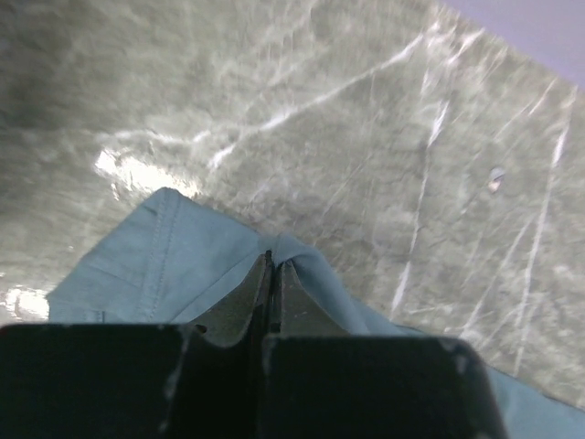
Would point (409,357) be farther from the viewpoint than the blue cloth at (183,246)? (yes/no) No.
Which sits closer to the camera, point (50,152) or point (573,120), in this frame? The nearer one is point (50,152).
Depth comparison between point (59,211) and point (347,104): which is farther? Point (347,104) is the farther one.
distance from camera to point (156,50)? I'd say 20.1 centimetres.
how far is it point (573,120) to the blue cloth at (183,246) Roughly 28.8 centimetres in a straight line.
What's the range from the camera to point (220,126)? That's 21.0 centimetres.
